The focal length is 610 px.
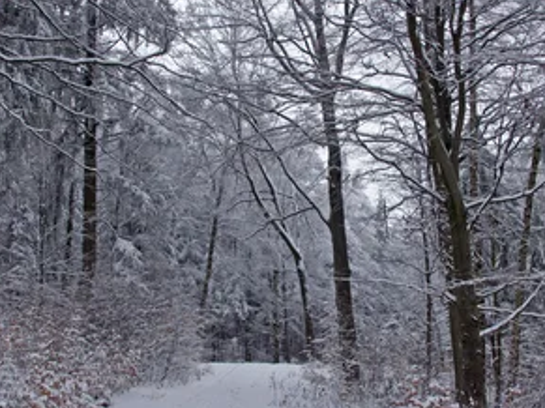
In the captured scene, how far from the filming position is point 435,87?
8.62 m

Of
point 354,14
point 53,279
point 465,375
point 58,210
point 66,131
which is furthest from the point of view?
point 58,210

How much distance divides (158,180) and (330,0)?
12334 mm

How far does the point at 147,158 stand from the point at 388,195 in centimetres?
938

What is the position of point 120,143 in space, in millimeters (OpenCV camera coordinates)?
(-4243, -1714, 17454)

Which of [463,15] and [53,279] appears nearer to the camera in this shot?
[463,15]

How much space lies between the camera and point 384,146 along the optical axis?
9.57m

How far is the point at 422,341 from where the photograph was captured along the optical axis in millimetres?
13355

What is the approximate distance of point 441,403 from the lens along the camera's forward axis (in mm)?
7710

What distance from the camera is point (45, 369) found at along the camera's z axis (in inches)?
320

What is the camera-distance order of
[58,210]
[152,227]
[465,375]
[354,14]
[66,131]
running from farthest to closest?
1. [152,227]
2. [58,210]
3. [66,131]
4. [354,14]
5. [465,375]

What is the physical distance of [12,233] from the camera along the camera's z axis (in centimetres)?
2050

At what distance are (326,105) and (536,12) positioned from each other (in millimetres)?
3288

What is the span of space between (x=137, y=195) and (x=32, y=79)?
40.5ft

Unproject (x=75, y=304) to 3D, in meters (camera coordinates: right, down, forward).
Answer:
(-3.81, 1.95, 12.15)

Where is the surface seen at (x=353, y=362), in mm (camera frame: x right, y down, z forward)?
(1500, 2924, 11205)

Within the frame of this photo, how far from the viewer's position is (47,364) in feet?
28.4

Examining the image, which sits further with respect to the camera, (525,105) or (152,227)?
(152,227)

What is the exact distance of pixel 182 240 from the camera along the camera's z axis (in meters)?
32.0

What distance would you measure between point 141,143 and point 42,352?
10567mm

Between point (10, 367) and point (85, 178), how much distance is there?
29.2 feet

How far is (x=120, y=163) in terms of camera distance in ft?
62.1

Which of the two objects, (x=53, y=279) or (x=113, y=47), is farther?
(x=53, y=279)
